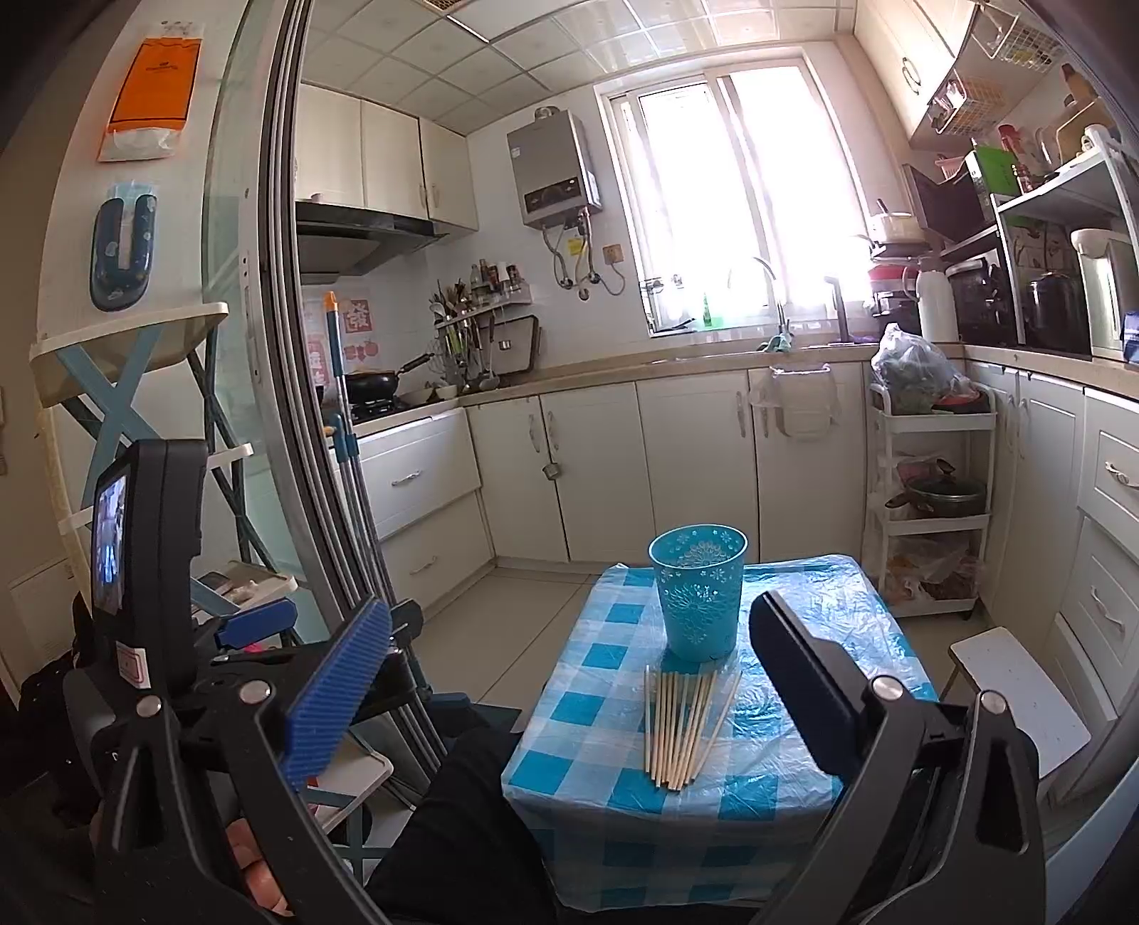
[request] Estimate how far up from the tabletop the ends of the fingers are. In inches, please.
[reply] 13.0 in
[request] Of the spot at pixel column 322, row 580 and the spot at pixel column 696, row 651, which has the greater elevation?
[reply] the spot at pixel column 322, row 580
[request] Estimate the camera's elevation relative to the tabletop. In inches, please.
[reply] 15.6 in
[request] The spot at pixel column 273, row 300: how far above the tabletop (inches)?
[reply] 22.7 in
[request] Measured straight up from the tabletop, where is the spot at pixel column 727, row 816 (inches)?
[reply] 0.0 in
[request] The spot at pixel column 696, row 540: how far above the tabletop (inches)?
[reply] 5.1 in
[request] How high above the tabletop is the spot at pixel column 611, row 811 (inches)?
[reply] 0.0 in
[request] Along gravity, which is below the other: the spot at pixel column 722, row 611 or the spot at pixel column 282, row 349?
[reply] the spot at pixel column 722, row 611
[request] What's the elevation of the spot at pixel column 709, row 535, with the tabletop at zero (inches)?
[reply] 5.3 in
